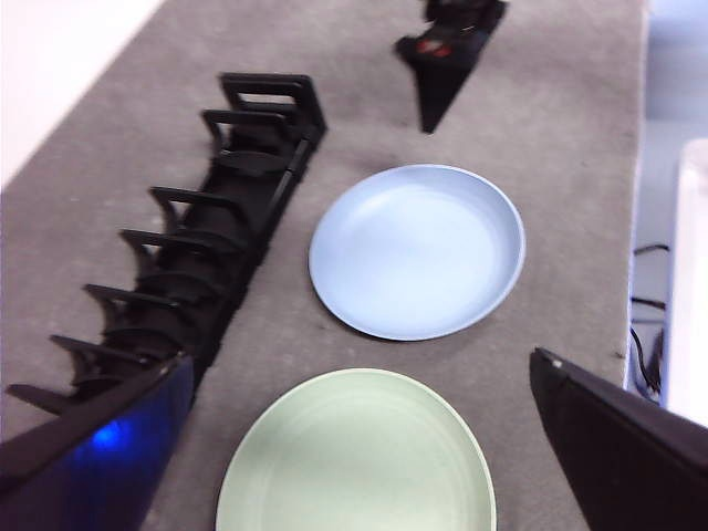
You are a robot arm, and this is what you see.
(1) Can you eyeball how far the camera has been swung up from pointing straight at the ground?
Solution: 35°
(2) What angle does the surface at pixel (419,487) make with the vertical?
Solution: 89°
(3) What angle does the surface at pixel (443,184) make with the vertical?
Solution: 52°
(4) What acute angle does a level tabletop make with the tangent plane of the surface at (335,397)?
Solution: 31°
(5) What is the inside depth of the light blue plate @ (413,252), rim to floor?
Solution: 2 centimetres
